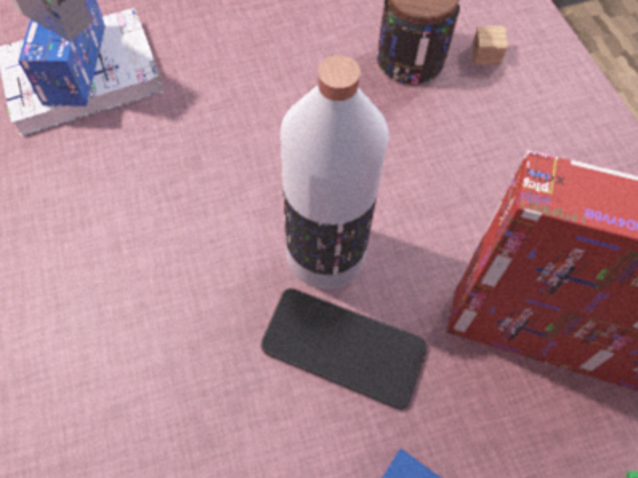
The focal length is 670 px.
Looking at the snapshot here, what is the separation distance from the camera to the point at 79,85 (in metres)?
0.77

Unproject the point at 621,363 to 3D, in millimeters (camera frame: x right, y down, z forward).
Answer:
(274, 111, 658)

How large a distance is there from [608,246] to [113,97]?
59.8 cm

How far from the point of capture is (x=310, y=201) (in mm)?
572

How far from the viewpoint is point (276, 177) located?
800 mm

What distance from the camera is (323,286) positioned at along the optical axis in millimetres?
734

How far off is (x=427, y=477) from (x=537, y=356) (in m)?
0.17

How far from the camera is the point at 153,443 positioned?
667mm

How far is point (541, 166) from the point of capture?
1.622 ft

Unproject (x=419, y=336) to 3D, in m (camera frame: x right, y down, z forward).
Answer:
(0.101, 0.098, 0.722)

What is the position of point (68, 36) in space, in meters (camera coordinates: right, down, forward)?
(-0.284, -0.229, 0.725)

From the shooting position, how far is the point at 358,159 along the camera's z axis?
1.723ft

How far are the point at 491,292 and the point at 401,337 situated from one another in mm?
133

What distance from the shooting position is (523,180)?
48.9 centimetres

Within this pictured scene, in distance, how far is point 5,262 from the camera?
743mm
